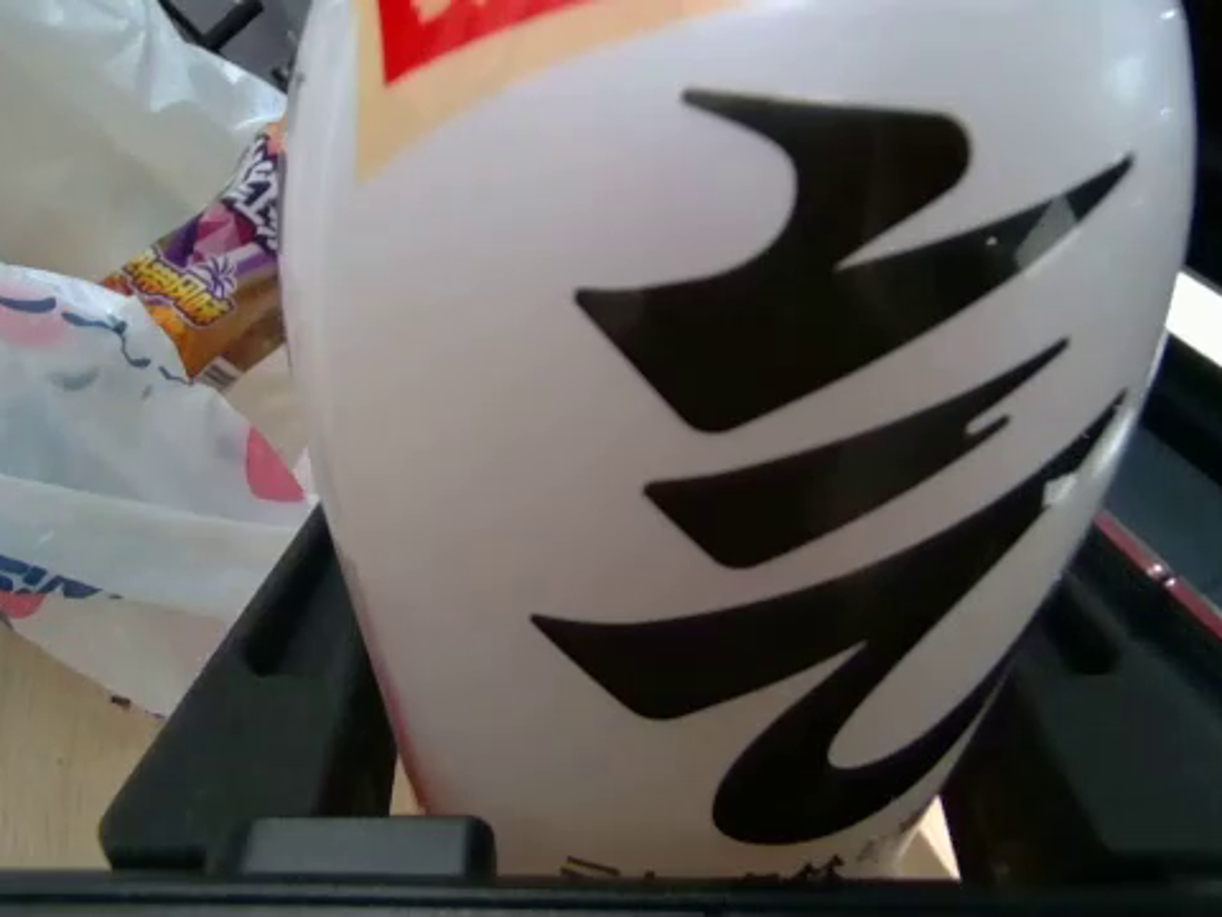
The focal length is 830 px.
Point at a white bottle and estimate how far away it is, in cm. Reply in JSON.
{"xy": [731, 253], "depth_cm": 5.0}
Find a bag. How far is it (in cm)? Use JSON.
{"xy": [14, 459], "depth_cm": 16.3}
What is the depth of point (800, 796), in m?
0.07
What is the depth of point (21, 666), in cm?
22.8
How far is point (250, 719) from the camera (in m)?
0.08
